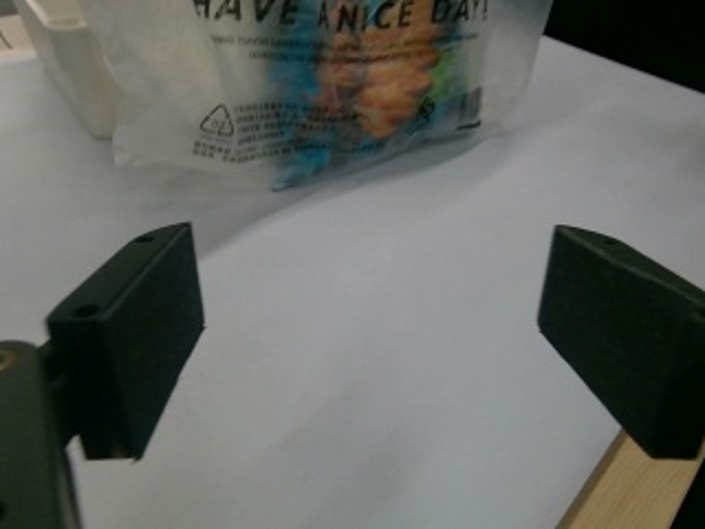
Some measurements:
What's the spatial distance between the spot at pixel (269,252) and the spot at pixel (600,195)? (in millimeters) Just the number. 228
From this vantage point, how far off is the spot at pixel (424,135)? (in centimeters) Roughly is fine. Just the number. 32
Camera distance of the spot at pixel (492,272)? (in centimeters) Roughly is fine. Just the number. 26
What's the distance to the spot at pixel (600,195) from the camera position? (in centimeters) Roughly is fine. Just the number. 33
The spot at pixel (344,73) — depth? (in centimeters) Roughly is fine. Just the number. 27
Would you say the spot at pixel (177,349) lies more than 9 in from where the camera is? no
